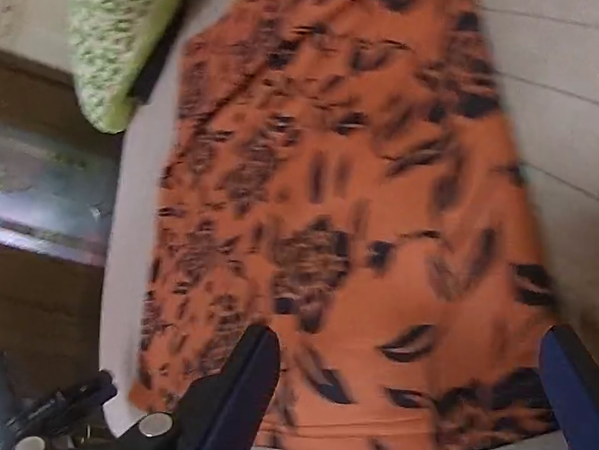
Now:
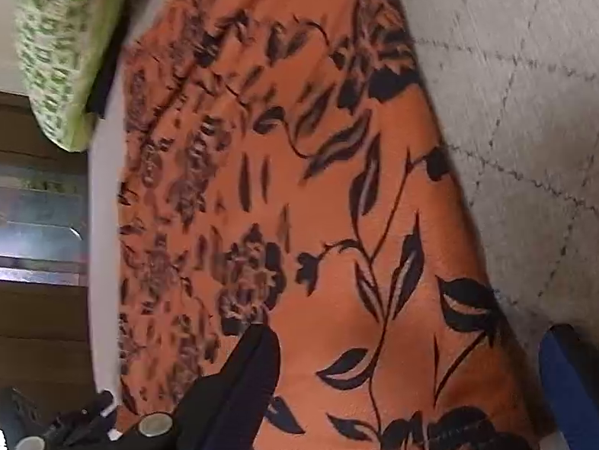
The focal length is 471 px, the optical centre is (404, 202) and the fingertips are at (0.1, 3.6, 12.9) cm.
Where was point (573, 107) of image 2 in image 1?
out of view
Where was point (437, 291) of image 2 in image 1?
[508, 276]
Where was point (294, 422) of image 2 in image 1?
[345, 393]
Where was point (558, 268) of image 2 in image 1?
out of view
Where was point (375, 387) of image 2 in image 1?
[435, 360]
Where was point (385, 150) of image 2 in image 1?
[467, 160]
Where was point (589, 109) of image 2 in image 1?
out of view
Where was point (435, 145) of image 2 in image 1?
[513, 160]
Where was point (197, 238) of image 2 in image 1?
[254, 224]
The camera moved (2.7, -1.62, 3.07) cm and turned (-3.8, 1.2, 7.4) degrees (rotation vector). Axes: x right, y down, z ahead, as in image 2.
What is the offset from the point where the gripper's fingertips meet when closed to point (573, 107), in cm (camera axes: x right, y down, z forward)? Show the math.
Match in image 1: out of view, so can't triangulate
Estimated depth ≈ 12.6 cm
Right of the camera ≈ 4.8 cm
Down from the camera ≈ -2.7 cm
From the fingertips = (right, down, depth) − fingertips = (4.8, -2.7, 12.6) − (0.1, 3.6, 12.9) = (4.7, -6.3, -0.3) cm
Between the fingers? no
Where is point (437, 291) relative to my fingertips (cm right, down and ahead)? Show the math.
Match in image 1: (508, 276)
Lens distortion: small
Corrected for the turn = (508, 276) rotated by (3.8, -1.2, -7.4) degrees = (504, 231)
Parallax in x = 504 − 437 = 67 px
Pixels from centre = 504 − 404 = 100 px
Depth = (focal length × move right − pixels from centre × move ahead) / parallax = (471 × 2.7 − 100 × 3.07) / 67 = (1271.7 − 307) / 67 = 964.7 / 67 = 14.4 cm
Right of the camera = (x − centre x) × depth / focal length = (437 − 404) × 14.4 / 471 = 1.0 cm
Down from the camera = (y − centre y) × depth / focal length = (291 − 202) × 14.4 / 471 = 2.7 cm
From the fingertips = (right, down, depth) − fingertips = (1.0, 2.7, 14.4) − (0.1, 3.6, 12.9) = (0.9, -0.9, 1.5) cm
Between the fingers? no
